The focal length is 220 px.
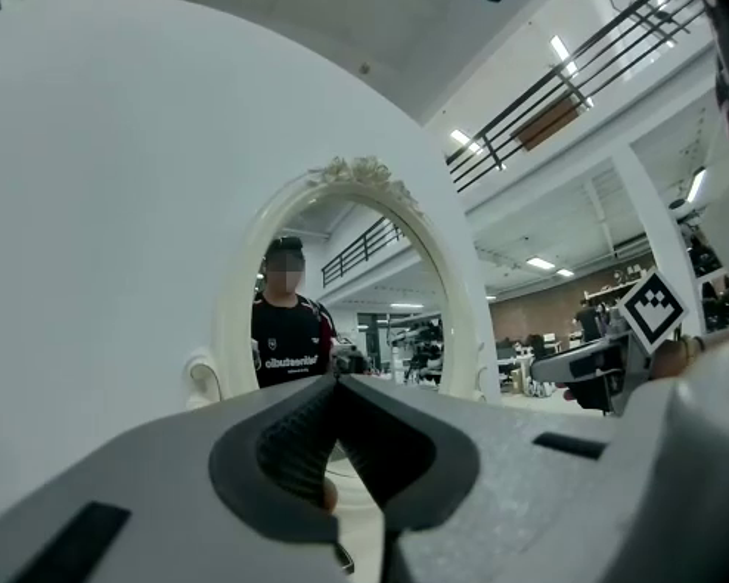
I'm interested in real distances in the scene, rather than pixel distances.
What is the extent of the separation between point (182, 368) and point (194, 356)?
0.120 ft

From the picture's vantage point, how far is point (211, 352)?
25.0 centimetres

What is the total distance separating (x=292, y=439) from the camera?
7.5 centimetres

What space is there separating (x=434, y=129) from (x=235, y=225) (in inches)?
210.93

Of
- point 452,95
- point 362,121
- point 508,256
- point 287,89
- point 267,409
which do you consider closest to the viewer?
point 267,409

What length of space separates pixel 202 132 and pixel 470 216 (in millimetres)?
2999

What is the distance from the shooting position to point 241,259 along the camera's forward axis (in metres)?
0.294

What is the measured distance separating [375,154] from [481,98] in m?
4.777

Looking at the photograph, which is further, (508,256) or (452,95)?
(508,256)

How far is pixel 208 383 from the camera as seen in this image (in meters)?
0.238

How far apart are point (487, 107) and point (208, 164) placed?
5.339m

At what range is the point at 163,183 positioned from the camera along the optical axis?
0.255 metres

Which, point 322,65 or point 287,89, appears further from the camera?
point 322,65

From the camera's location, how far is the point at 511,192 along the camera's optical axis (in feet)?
7.277

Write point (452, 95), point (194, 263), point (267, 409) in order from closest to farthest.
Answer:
point (267, 409) → point (194, 263) → point (452, 95)

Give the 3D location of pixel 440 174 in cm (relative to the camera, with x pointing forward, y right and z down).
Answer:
(77.8, 30.2, -43.7)

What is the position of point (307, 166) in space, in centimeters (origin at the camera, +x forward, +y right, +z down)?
(41.5, -11.5, -26.5)

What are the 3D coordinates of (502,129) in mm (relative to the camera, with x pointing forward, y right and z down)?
(2499, 2051, -2223)

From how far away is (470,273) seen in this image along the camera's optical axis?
669mm

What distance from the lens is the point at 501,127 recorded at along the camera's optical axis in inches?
98.88

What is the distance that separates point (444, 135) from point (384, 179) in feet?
17.221

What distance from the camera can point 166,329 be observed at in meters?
0.241

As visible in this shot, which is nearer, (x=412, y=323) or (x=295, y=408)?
(x=295, y=408)
